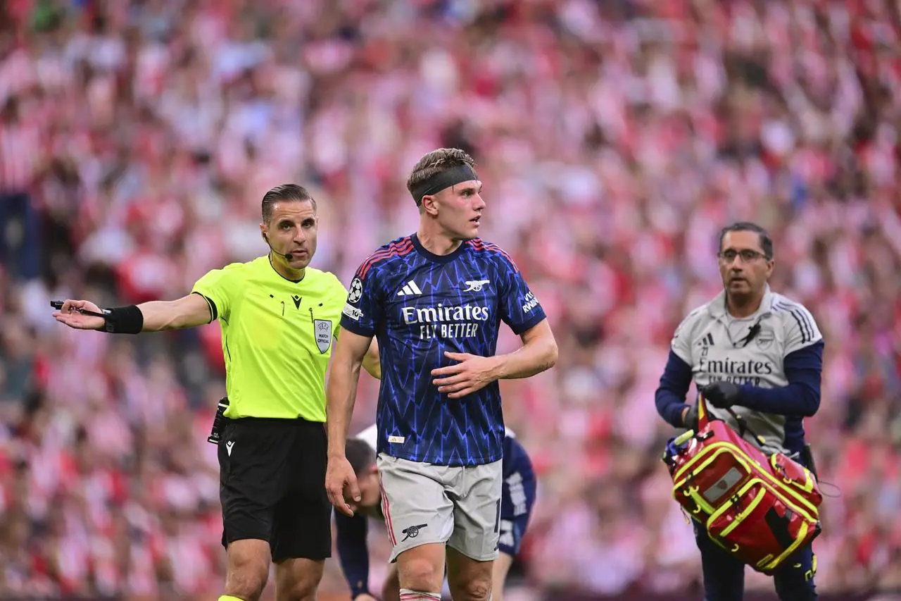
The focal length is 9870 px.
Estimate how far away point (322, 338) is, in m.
31.245
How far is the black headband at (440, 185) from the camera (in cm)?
3090.0
